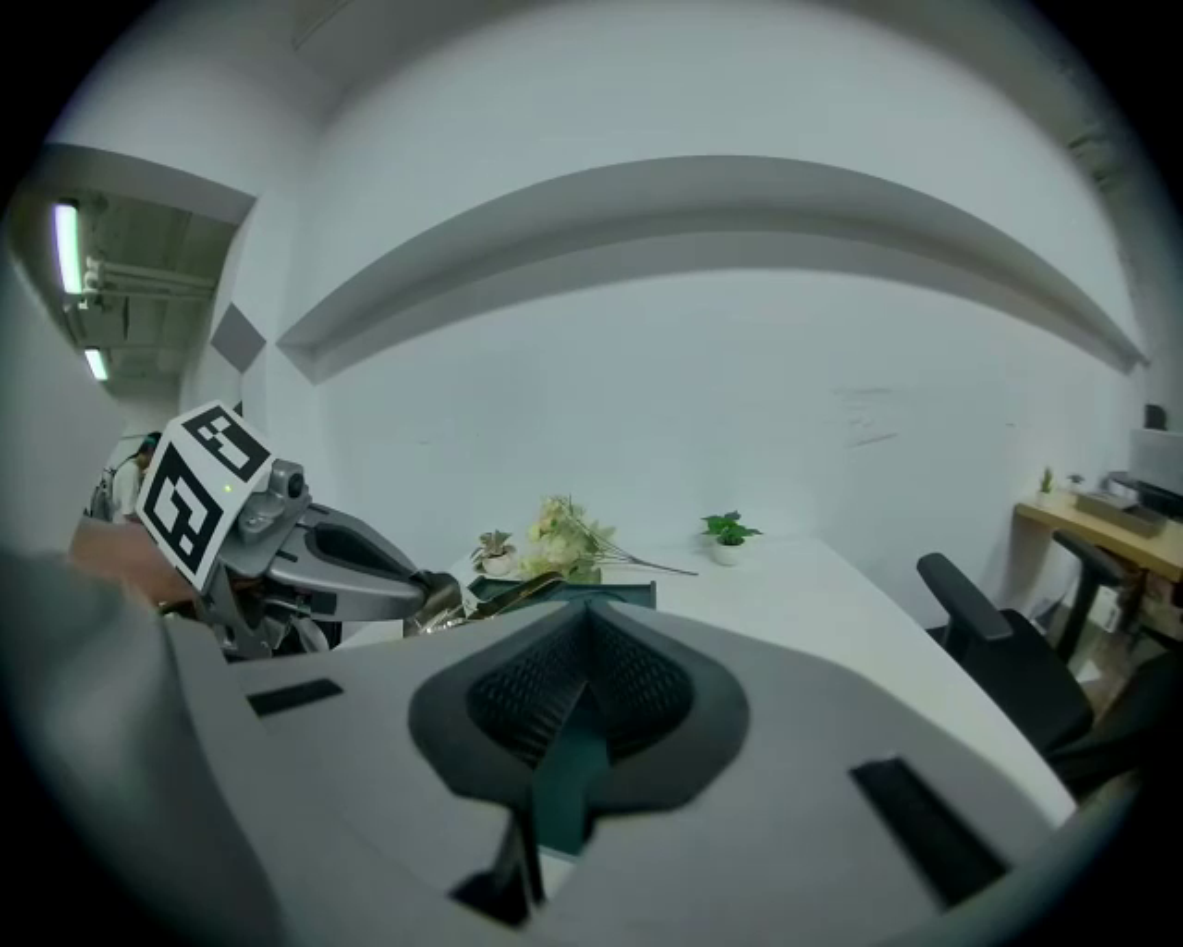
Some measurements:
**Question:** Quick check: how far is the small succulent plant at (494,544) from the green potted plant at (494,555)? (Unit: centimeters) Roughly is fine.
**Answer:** Approx. 2cm.

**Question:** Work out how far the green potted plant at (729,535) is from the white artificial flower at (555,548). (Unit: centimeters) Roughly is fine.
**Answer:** Approx. 30cm.

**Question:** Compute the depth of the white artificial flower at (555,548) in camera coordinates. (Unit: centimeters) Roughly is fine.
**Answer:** Approx. 47cm.

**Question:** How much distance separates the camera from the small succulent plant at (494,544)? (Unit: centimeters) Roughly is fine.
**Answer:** Approx. 51cm.

